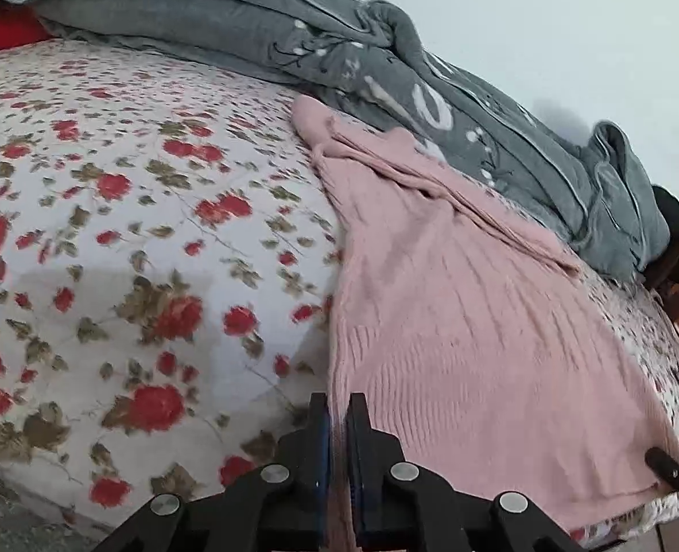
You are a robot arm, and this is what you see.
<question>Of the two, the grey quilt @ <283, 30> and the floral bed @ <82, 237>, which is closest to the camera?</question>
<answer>The floral bed</answer>
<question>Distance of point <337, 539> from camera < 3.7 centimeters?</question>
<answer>No</answer>
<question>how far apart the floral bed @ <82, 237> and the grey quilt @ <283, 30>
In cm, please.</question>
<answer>Around 50.9 centimeters</answer>
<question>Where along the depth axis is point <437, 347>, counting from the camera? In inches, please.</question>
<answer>Around 6.6 inches</answer>
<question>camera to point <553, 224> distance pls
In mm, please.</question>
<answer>Around 671 millimeters</answer>
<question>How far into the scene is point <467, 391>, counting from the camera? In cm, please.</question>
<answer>Around 15.6 centimeters</answer>
